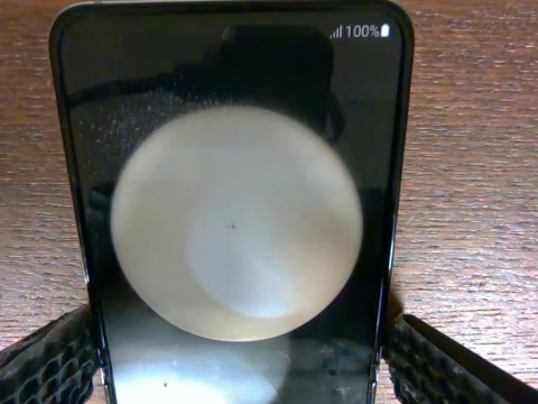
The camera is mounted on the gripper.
| TCP move to the phone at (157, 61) (L/R, U/D, F/B) | left by 1.8cm, up by 6.6cm and forward by 0.7cm |
